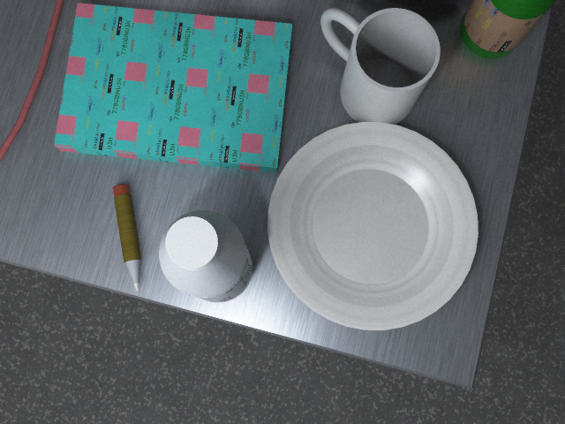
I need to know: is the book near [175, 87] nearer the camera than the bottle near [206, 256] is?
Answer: no
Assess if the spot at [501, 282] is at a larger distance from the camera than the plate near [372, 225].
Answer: yes
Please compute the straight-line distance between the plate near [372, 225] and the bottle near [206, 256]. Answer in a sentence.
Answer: Going straight from the plate near [372, 225] to the bottle near [206, 256] covers 8.4 inches.
